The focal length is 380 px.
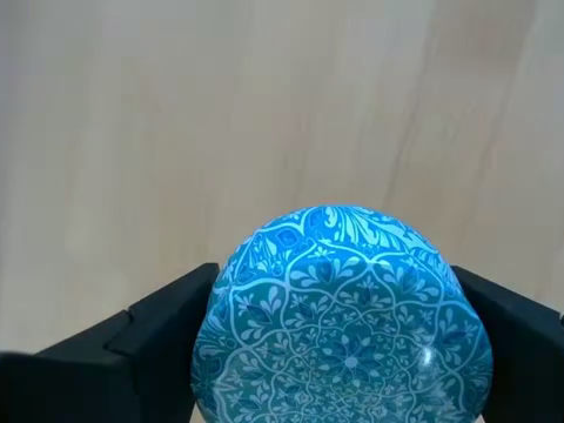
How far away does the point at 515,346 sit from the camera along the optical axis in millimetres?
72

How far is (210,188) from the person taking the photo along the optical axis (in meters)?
0.218

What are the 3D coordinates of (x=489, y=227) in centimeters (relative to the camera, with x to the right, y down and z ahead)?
(10.7, 0.8, 19.2)

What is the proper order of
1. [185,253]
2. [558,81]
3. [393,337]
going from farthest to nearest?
[185,253], [558,81], [393,337]

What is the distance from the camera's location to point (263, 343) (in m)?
0.075

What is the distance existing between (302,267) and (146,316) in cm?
3.1

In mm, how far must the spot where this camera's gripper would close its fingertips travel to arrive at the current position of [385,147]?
111

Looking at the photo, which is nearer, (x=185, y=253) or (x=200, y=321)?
(x=200, y=321)

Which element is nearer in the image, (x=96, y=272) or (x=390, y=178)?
(x=390, y=178)

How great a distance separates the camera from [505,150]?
7.33 inches

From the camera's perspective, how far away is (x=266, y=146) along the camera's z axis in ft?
0.686

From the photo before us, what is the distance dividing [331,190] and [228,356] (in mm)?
141

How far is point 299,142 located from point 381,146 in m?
0.043

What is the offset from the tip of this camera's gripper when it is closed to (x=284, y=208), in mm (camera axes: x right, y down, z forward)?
(-12, -22, 102)

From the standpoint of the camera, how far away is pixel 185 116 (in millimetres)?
216

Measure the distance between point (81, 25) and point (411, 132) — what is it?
0.643 ft

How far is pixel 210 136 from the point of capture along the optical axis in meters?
0.215

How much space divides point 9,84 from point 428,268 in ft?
0.879

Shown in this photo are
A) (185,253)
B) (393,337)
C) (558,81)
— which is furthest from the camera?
(185,253)

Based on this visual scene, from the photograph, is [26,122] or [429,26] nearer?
[429,26]

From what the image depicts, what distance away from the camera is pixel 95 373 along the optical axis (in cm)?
5.2

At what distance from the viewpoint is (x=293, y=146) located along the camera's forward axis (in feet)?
0.677

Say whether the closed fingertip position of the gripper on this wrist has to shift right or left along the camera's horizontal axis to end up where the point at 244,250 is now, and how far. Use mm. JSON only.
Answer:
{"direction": "left", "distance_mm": 22}

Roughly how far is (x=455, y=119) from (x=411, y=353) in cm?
15.1

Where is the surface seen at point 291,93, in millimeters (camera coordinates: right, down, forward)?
(5, -63, 203)

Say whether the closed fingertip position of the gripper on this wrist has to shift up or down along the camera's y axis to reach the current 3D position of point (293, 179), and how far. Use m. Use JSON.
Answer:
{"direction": "up", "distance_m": 0.038}

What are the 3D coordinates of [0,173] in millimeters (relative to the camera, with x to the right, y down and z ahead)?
(-178, -24, 244)
